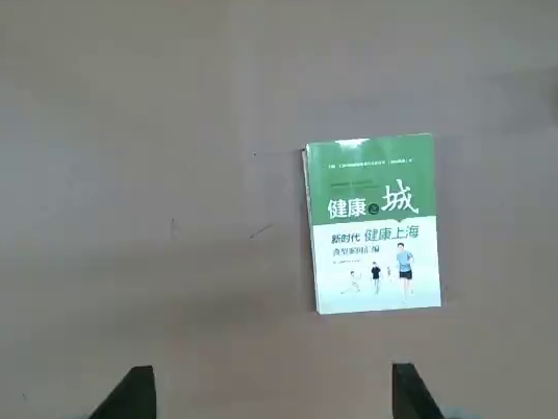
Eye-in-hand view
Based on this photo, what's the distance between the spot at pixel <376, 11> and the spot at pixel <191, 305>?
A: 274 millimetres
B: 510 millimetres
B: 510 millimetres
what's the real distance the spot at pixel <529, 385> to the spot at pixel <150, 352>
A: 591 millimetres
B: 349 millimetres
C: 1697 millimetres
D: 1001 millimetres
A: 591 millimetres
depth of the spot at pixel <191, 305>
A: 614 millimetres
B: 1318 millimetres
A: 614 millimetres
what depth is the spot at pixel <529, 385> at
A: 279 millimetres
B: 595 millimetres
B: 595 millimetres
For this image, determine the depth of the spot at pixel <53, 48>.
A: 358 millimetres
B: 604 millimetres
B: 604 millimetres
